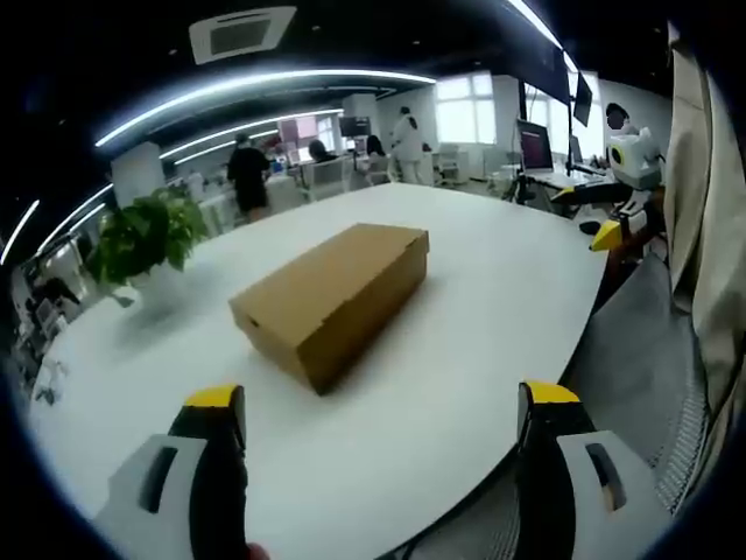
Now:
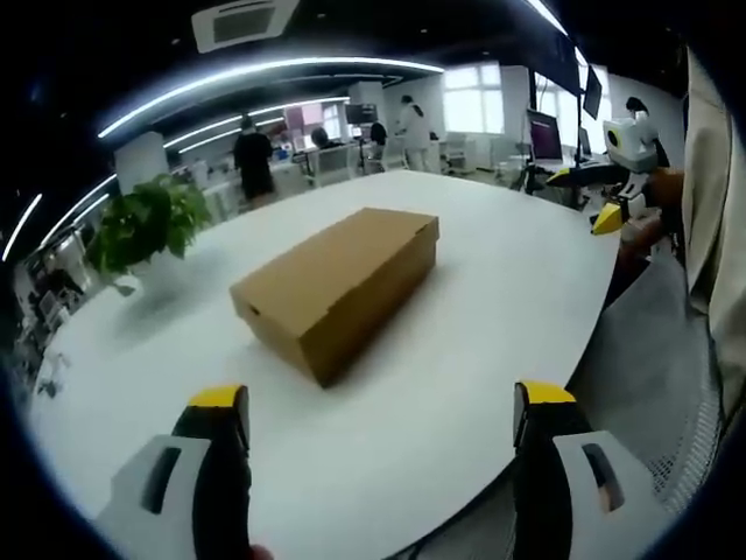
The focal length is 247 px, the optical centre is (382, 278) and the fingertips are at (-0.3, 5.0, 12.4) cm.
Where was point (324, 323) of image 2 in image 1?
[319, 333]
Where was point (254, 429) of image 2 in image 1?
[251, 432]
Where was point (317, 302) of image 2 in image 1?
[313, 314]
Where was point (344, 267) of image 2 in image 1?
[338, 281]
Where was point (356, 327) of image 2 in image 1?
[350, 337]
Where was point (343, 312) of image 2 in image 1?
[337, 323]
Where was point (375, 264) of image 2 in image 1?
[368, 278]
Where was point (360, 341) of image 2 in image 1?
[355, 350]
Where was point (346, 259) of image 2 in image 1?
[340, 273]
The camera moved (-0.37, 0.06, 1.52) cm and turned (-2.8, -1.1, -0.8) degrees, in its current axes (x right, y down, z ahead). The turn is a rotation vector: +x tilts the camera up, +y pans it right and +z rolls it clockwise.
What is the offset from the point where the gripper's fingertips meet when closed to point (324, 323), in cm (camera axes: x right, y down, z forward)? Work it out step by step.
In image 1: (319, 333)
Lens distortion: small
Corrected for the turn = (319, 333) rotated by (2.8, 1.1, 0.8) degrees = (324, 319)
Parallax in y = 319 - 323 = -4 px, too small to triangulate
Depth by eye ≈ 22.4 cm
Right of the camera ≈ -5.5 cm
Down from the camera ≈ 4.2 cm
Offset = (right, down, depth) - fingertips = (-5.5, 4.2, 22.4) - (-0.3, 5.0, 12.4) = (-5.2, -0.8, 10.0) cm
Between the fingers? no
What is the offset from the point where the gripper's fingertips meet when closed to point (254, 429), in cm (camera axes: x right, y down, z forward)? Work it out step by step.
In image 1: (251, 432)
Lens distortion: too large to triangulate
Depth by eye ≈ 20.5 cm
Right of the camera ≈ -14.0 cm
Down from the camera ≈ 16.6 cm
Offset = (right, down, depth) - fingertips = (-14.0, 16.6, 20.5) - (-0.3, 5.0, 12.4) = (-13.7, 11.6, 8.1) cm
Between the fingers? no
